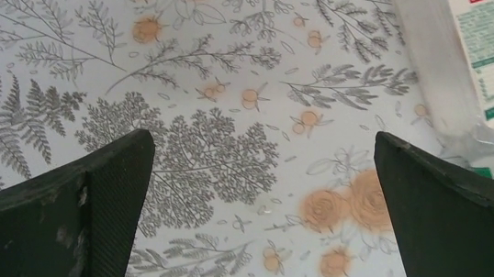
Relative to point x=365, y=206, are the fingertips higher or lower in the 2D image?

Higher.

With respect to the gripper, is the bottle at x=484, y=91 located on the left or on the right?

Right.

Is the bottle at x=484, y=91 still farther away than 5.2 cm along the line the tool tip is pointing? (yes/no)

Yes.

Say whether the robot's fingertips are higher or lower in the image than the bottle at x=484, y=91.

Lower.

